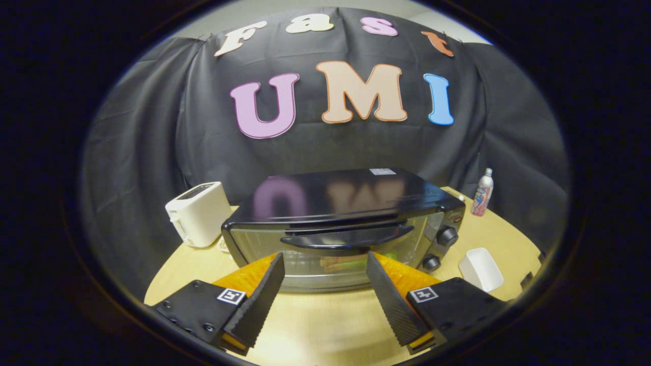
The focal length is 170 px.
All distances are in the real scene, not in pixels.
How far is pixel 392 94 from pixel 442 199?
1.887 ft

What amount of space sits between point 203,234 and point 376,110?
2.460ft

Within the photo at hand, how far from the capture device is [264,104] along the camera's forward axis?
524 millimetres

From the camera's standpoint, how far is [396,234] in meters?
0.16

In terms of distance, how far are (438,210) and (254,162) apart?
25.27 inches

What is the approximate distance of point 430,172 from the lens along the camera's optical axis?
27.29 inches

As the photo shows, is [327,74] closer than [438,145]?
Yes

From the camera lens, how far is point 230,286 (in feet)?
0.24

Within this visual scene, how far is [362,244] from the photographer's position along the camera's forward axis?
0.494 feet

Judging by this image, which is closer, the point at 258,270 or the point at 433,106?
the point at 258,270

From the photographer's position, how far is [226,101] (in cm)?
49.7

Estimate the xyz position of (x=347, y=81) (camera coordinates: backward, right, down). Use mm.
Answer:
(-500, 68, -468)

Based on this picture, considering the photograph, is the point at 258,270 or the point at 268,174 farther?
the point at 268,174

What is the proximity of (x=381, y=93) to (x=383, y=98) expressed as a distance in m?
0.03

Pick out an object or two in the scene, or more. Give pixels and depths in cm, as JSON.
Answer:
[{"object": "closed toaster oven", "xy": [341, 228], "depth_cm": 16.7}]

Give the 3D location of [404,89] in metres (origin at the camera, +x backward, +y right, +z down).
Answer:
(-0.524, 0.315, -0.484)

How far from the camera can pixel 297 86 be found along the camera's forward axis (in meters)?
0.50

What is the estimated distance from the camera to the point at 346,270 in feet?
0.67
